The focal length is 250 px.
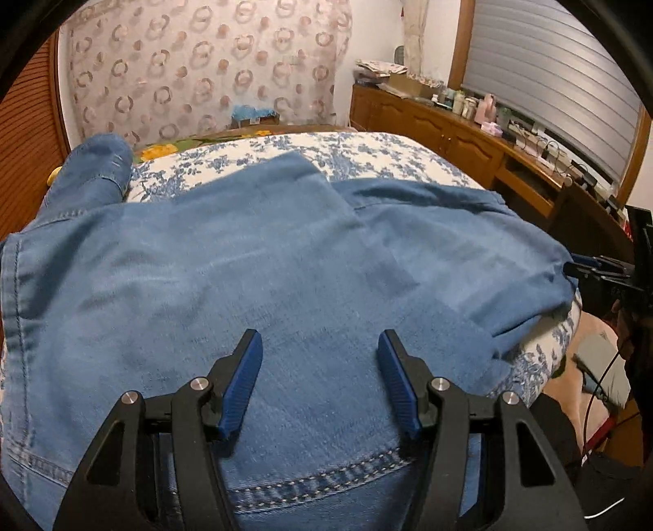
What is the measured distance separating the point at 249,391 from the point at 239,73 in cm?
210.7

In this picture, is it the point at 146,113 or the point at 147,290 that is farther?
the point at 146,113

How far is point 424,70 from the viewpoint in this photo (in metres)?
1.455

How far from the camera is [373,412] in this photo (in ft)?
0.305

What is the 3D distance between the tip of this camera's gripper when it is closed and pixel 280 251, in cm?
6.5

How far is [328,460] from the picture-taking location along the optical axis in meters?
0.076

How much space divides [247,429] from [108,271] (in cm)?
13.5

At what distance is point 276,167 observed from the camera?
203 mm

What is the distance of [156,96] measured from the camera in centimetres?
118.9

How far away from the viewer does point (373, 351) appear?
0.387 feet

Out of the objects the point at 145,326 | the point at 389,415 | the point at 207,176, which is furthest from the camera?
the point at 207,176

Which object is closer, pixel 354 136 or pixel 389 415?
pixel 389 415

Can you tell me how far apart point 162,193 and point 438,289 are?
0.299 metres

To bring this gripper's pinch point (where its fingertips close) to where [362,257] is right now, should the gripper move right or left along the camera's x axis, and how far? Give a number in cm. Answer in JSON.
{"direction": "right", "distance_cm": 2.8}

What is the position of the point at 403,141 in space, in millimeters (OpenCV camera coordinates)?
(176, -283, 461)

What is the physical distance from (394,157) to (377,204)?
210 millimetres

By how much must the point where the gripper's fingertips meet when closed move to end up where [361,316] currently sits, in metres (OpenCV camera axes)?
(0.023, -0.012, 0.005)

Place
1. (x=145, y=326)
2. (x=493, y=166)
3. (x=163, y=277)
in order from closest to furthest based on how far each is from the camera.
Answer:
1. (x=145, y=326)
2. (x=163, y=277)
3. (x=493, y=166)

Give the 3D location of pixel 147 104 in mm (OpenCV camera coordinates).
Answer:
(-1253, -1243, 1198)

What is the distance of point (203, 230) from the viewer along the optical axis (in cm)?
17.0

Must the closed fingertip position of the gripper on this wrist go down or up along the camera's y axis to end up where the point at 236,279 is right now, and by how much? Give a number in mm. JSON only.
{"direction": "up", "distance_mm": 33}

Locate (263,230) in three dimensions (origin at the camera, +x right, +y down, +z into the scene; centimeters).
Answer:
(-4.0, -3.2, 17.6)

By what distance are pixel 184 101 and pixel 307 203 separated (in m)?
1.953

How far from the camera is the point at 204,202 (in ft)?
0.594

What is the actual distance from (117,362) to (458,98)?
2.084m

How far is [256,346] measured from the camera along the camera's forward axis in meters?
0.105

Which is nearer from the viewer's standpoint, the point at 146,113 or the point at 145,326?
the point at 145,326
